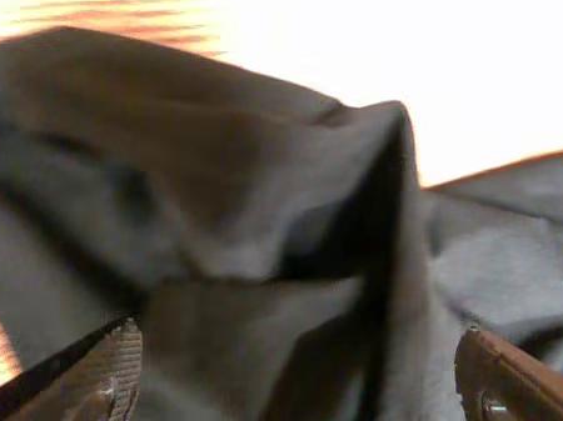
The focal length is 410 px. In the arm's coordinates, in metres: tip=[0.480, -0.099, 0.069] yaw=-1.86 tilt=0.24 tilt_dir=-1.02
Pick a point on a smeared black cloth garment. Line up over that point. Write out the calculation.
Smeared black cloth garment: pixel (179, 195)
Spot straight below the gripper: (271, 235)
Offset right in the image ≈ -0.034 m
Offset up in the image ≈ 0.017 m
Image right, in the arm's axes = (cos(yaw), sin(yaw)) = (cos(-1.86), sin(-1.86)) = (-0.285, -0.958)
Image up, in the arm's axes = (-sin(yaw), cos(yaw)) = (0.958, -0.285)
Move = offset right · image right + offset up · image up = -0.034 · (-0.285, -0.958) + 0.017 · (0.958, -0.285) = (0.026, 0.028) m
Goal = tip + move = (0.480, -0.099) + (0.026, 0.028) = (0.506, -0.071) m
Distance to move = √(0.026² + 0.028²) = 0.038 m
Lined up already (within 0.02 m)? 0.038 ≥ 0.02, so no
